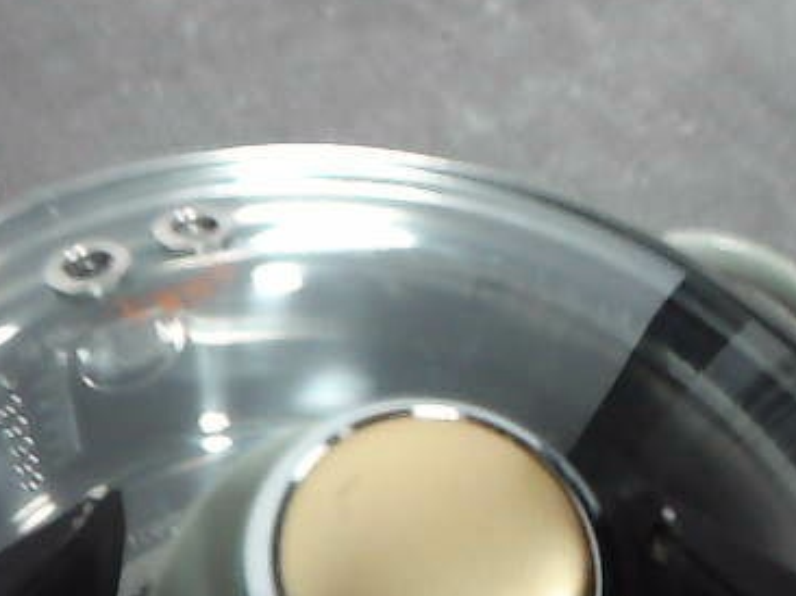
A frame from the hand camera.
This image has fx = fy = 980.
Left or right: which way must the jaws travel to line up with the lid at (140, 329)? Reply in plain English.
Answer:
For alignment with the lid at (140, 329), the direction of travel is left.
Determine the axial distance between the fingertips and the lid at (140, 329). Reply in plain English.
Answer:
Counting only the direction the gripper points, the lid at (140, 329) is ahead of the jaw tips by 8.6 centimeters.
